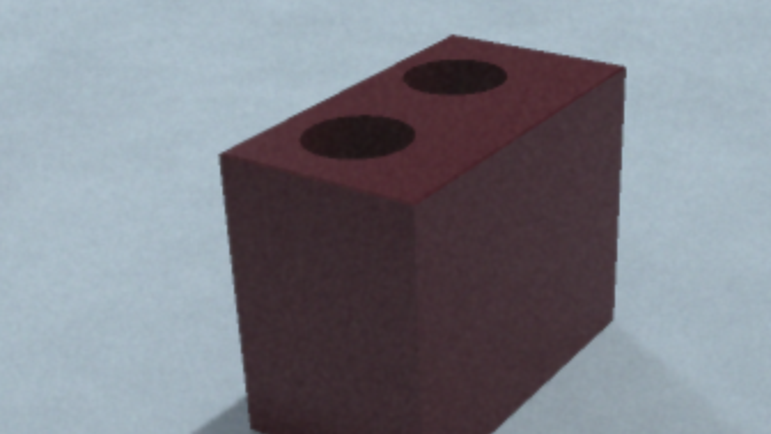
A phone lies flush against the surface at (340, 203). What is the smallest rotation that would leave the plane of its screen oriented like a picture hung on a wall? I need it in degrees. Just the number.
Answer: 0
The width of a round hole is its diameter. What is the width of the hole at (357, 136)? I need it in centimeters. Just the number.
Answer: 2.2
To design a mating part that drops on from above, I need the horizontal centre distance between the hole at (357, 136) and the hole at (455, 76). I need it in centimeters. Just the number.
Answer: 3.7
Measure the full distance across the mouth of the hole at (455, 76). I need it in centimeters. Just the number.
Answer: 2.2
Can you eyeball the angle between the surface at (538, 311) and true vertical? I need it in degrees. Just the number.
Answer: 0
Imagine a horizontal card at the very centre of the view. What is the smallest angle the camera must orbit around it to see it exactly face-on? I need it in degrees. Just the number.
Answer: 64
